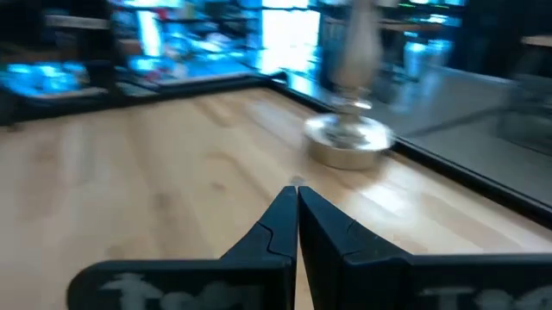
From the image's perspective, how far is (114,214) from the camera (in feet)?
1.005

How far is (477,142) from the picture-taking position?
2323 millimetres

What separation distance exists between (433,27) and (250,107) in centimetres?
341.7

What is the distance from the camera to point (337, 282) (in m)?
0.064

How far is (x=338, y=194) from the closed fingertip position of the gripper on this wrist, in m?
0.252

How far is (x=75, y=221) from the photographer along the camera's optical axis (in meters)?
0.296

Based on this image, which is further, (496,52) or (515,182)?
(496,52)

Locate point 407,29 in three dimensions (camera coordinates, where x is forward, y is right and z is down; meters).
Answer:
(2.994, 1.432, -1.319)

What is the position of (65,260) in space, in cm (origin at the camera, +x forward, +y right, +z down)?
(25.3, -19.1, 9.9)

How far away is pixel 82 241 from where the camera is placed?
0.894 feet

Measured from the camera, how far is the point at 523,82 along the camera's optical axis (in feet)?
7.434

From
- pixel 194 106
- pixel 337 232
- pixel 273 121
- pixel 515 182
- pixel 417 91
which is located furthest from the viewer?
pixel 417 91

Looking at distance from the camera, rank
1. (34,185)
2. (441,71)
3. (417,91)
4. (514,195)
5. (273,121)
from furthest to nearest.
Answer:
(441,71) > (417,91) > (273,121) > (34,185) > (514,195)

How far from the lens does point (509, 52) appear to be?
136.30 inches

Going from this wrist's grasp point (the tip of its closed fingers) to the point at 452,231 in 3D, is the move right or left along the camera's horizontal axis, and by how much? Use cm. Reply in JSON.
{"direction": "right", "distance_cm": 17.9}

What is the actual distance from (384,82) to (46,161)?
341.7 centimetres

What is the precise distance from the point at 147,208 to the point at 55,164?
190mm

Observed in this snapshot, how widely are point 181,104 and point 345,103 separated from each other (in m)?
0.382

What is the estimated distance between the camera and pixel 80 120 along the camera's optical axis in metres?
0.538

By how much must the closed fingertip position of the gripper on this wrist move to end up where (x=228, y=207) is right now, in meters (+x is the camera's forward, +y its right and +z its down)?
(0.213, -0.063, 0.045)

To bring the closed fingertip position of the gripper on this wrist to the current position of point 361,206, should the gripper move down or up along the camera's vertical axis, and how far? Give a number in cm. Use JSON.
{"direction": "down", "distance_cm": 4.5}

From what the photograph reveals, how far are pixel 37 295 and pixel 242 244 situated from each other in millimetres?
260

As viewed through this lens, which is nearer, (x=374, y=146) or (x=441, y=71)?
(x=374, y=146)

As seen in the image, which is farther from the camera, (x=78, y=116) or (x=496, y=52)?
(x=496, y=52)

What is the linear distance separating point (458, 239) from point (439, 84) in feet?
13.988

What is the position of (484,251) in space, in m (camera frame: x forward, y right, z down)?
(0.271, 0.205, 0.098)

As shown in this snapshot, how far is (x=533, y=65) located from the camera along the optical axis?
7.228 ft
